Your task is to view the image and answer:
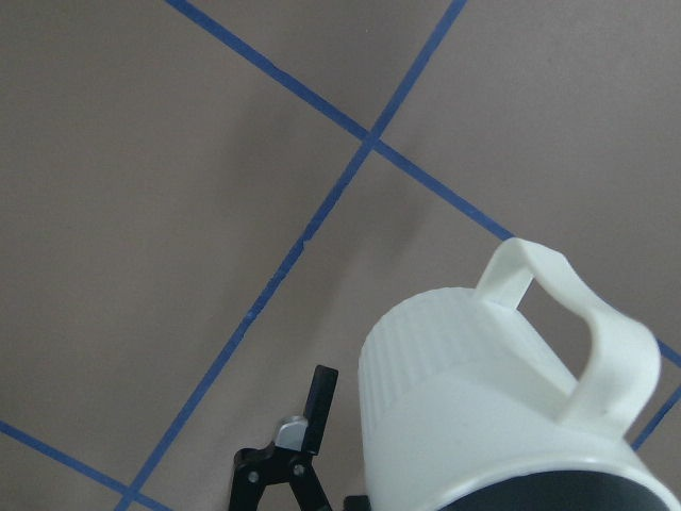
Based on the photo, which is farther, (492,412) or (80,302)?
(80,302)

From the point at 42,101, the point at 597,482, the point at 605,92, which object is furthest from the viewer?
the point at 605,92

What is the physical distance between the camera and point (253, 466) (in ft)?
0.826

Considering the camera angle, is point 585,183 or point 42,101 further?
point 585,183

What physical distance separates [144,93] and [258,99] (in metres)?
0.090

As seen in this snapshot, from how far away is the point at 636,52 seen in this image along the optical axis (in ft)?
1.365

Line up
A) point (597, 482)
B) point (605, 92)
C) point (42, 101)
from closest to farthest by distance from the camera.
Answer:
1. point (597, 482)
2. point (42, 101)
3. point (605, 92)

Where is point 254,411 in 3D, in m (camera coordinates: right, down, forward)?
(-0.080, 0.142, 0.458)

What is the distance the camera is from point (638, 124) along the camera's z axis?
0.429 metres

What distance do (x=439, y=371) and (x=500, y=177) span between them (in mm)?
316

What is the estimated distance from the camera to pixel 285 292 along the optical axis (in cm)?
43.8

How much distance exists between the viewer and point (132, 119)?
0.399m

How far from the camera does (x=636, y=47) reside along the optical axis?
1.362 ft

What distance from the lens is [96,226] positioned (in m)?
0.414

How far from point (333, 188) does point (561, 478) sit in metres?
0.324

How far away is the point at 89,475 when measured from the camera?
0.459 m

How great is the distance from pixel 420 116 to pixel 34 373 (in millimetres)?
404

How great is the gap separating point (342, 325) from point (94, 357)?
0.724ft

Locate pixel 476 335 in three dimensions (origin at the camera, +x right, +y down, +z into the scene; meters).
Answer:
(0.045, 0.026, 0.165)

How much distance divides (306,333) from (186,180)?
169mm

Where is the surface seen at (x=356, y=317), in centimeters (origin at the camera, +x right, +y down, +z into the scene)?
(1.4, 5.4, 44.7)

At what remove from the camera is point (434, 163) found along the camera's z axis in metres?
0.424

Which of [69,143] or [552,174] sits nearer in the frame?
[69,143]
